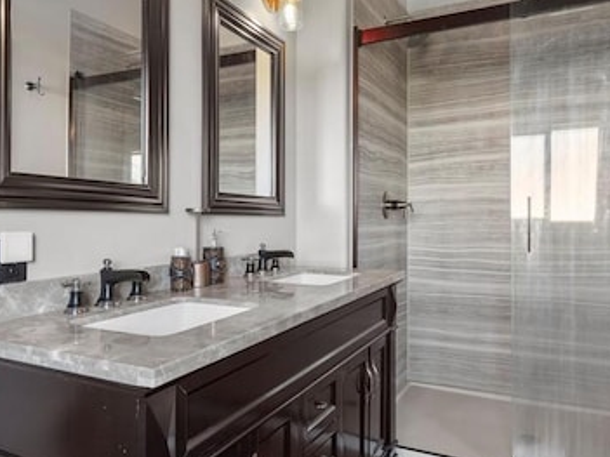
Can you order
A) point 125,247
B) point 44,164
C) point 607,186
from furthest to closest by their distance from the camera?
1. point 607,186
2. point 125,247
3. point 44,164

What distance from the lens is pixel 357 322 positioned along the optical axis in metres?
1.69

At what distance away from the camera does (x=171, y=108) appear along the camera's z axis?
5.34ft

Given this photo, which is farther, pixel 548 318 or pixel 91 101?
pixel 548 318

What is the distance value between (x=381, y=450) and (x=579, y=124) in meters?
1.65

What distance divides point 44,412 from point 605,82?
2.47 m

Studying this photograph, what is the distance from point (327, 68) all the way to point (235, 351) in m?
1.77

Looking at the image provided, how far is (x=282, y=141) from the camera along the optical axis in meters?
2.29

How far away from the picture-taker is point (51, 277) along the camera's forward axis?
1214 mm

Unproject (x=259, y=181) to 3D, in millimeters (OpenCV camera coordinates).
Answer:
(-205, -207, 2140)

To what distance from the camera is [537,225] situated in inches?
89.1

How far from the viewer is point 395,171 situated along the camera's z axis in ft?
9.83

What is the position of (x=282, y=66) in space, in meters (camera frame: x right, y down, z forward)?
(-0.11, -0.77, 2.30)

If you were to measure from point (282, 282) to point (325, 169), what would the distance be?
738 millimetres

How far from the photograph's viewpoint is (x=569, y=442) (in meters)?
2.12

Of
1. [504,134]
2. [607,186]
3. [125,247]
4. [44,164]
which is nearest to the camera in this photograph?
[44,164]

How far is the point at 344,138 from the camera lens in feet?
7.75

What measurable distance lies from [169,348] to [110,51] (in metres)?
0.95

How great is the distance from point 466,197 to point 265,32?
1626mm

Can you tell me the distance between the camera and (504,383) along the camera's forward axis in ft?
9.82

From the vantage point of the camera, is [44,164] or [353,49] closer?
[44,164]

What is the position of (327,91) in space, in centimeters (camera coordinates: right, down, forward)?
(11, -68, 240)

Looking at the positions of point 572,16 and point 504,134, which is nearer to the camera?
point 572,16
